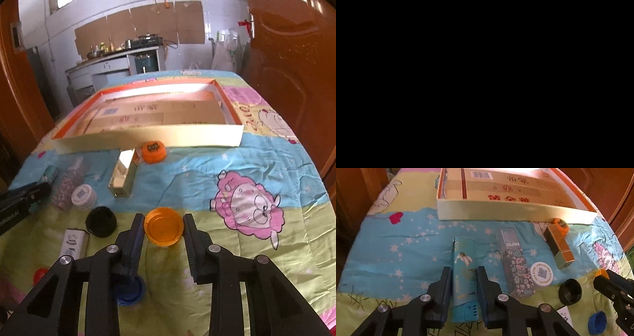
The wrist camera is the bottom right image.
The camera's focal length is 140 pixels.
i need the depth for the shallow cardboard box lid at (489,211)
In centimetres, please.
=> Maybe 17.6 cm.
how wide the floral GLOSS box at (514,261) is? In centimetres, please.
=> Roughly 2.4 cm.
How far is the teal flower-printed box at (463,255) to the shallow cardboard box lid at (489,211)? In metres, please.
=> Best guess: 0.075 m.
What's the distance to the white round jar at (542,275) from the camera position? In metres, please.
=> Somewhere near 0.127 m.
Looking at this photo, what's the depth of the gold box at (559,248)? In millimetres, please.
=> Looks like 145 mm.
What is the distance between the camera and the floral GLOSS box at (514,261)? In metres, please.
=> Estimated at 0.129 m.
